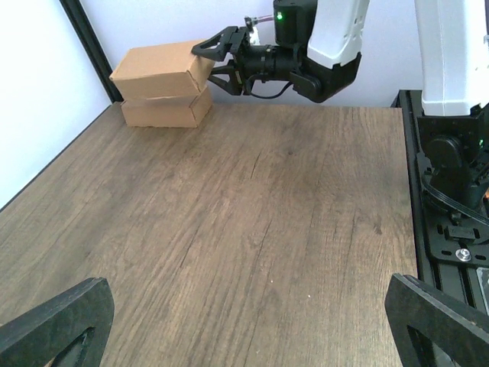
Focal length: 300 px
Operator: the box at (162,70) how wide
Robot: approx. 10 centimetres
